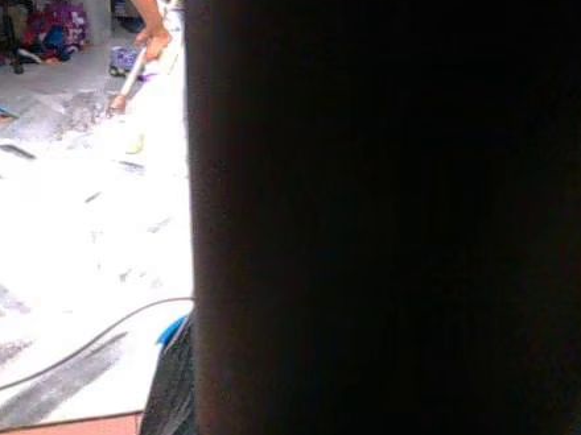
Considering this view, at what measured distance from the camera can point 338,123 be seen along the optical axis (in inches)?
2.21

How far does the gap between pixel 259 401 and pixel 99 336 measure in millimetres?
1183

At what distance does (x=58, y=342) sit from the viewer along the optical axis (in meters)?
1.128

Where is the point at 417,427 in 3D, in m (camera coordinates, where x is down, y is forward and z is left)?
(0.026, 0.067, -0.016)

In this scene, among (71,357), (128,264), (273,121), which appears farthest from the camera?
(128,264)

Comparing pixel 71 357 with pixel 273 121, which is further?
pixel 71 357

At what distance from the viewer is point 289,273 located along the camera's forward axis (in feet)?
0.209

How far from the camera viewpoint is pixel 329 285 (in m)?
0.064

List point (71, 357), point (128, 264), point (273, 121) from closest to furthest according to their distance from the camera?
1. point (273, 121)
2. point (71, 357)
3. point (128, 264)

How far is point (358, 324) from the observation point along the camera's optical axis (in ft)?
0.210

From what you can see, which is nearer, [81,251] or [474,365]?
[474,365]

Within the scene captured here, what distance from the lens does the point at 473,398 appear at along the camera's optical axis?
66 mm

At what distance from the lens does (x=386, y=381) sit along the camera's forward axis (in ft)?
0.214

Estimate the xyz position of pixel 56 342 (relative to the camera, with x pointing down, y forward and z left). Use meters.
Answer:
(0.272, 1.127, 0.511)

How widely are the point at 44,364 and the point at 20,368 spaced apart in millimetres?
46

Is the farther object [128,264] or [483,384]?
[128,264]

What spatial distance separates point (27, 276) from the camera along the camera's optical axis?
130.1 centimetres

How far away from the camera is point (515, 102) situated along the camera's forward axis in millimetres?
55

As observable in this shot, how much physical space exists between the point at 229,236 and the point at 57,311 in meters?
1.277

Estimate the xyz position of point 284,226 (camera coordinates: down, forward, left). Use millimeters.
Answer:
(1, 61, 1)

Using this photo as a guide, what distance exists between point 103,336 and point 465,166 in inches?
47.46
